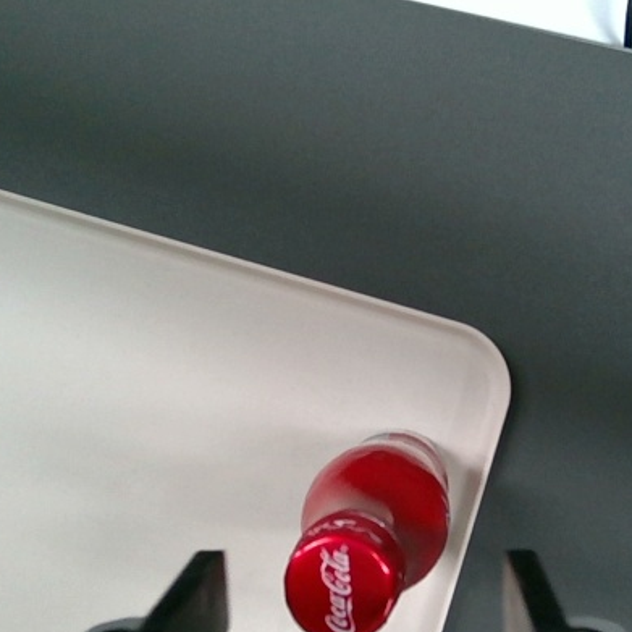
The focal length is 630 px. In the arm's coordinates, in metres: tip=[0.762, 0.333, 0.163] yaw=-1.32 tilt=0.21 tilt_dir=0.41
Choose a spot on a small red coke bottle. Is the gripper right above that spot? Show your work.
Small red coke bottle: pixel (351, 592)
Where the gripper would land: (358, 573)
Gap right in the picture ≈ -0.001 m
Gap up in the picture ≈ -0.003 m
Picture right, in the arm's axes = (cos(yaw), sin(yaw)) = (cos(-1.32), sin(-1.32)) = (0.248, -0.969)
Picture up, in the arm's axes = (-sin(yaw), cos(yaw)) = (0.969, 0.248)
Move = gap right × picture right + gap up × picture up = -0.001 × (0.248, -0.969) + (-0.003) × (0.969, 0.248) = (-0.003, 0.000) m
Target = tip + move = (0.762, 0.333) + (-0.003, 0.000) = (0.759, 0.333) m
Distance to move = √((-0.003)² + 0.000²) = 0.003 m
Lined up (within 0.02 m)? 0.003 < 0.02, so yes
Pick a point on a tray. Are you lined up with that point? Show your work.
Tray: pixel (107, 400)
Where the gripper would land: (358, 573)
Gap right in the picture ≈ -0.153 m
Gap up in the picture ≈ 0.046 m
Picture right, in the arm's axes = (cos(yaw), sin(yaw)) = (cos(-1.32), sin(-1.32)) = (0.248, -0.969)
Picture up, in the arm's axes = (-sin(yaw), cos(yaw)) = (0.969, 0.248)
Move = gap right × picture right + gap up × picture up = -0.153 × (0.248, -0.969) + 0.046 × (0.969, 0.248) = (0.007, 0.160) m
Target = tip + move = (0.762, 0.333) + (0.007, 0.160) = (0.769, 0.493) m
Distance to move = √(0.007² + 0.160²) = 0.160 m
Lined up (within 0.02 m)? 0.160 ≥ 0.02, so no
